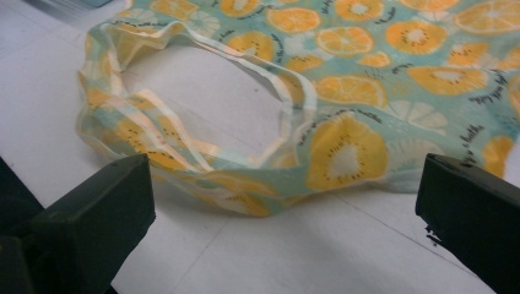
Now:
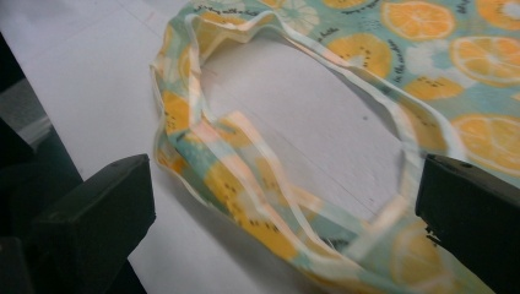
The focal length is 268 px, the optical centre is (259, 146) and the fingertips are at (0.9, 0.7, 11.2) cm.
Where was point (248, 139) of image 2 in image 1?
[153, 104]
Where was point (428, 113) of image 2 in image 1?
[296, 78]
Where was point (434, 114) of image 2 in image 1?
[300, 78]
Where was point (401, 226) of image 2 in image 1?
[278, 154]
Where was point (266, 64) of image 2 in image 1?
[179, 62]
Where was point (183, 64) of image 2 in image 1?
[104, 65]
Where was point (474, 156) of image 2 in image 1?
[321, 98]
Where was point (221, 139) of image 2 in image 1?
[129, 104]
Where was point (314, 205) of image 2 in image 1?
[213, 151]
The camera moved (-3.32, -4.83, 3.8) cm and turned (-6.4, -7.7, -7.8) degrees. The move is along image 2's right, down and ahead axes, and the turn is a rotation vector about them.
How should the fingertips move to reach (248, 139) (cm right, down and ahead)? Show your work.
Match in image 1: (153, 104)
Lens distortion: small
Without the rotation = (153, 104) rotated by (6.4, 7.7, 7.8) degrees = (199, 64)
Disparity in y = 64 - 139 = -75 px
Pixels from centre = 64 - 146 = -82 px
Depth = (focal length * move down - pixels from centre * move ahead) / disparity = (268 * (-4.83) - (-82) * 3.8) / (-75) = (-1294.44 - (-311.6)) / (-75) = -982.84 / (-75) = 13.1 cm
Right of the camera = (x - centre x) * depth / focal length = (248 - 259) * 13.1 / 268 = -0.5 cm
Down from the camera = (y - centre y) * depth / focal length = (139 - 146) * 13.1 / 268 = -0.3 cm
From the fingertips = (right, down, depth) - fingertips = (-0.5, -0.3, 13.1) - (0.9, 0.7, 11.2) = (-1.4, -1.0, 1.9) cm
Between the fingers? no
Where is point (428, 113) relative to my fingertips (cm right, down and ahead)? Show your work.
Match in image 1: (296, 78)
Lens distortion: small
Without the rotation = (296, 78) rotated by (6.4, 7.7, 7.8) degrees = (347, 51)
Disparity in x = 347 - 428 = -81 px
Pixels from centre = 347 - 259 = 88 px
Depth = (focal length * move right - pixels from centre * move ahead) / disparity = (268 * (-3.32) - 88 * 3.8) / (-81) = (-889.76 - 334.4) / (-81) = -1224.16 / (-81) = 15.1 cm
Right of the camera = (x - centre x) * depth / focal length = (428 - 259) * 15.1 / 268 = 9.5 cm
Down from the camera = (y - centre y) * depth / focal length = (113 - 146) * 15.1 / 268 = -1.9 cm
From the fingertips = (right, down, depth) - fingertips = (9.5, -1.9, 15.1) - (0.9, 0.7, 11.2) = (8.6, -2.6, 3.9) cm
Between the fingers? no
